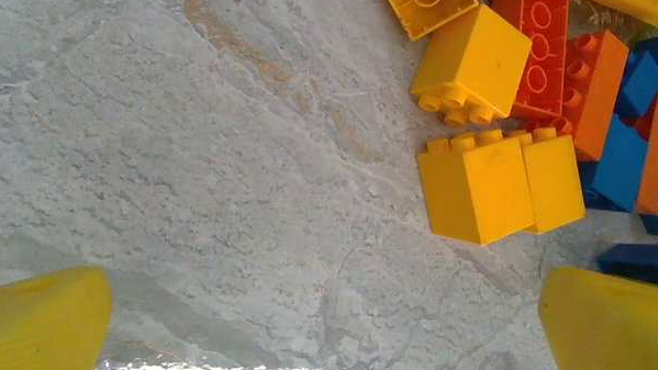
wrist-cam gripper alignment to the yellow brick at (468, 77) ... right 0.058 m, up 0.016 m
the blue brick at (612, 178) forward distance from tips along the gripper's pointing direction ... 0.108 m
the blue brick at (612, 178) offset from gripper (L/R) ... right 0.139 m
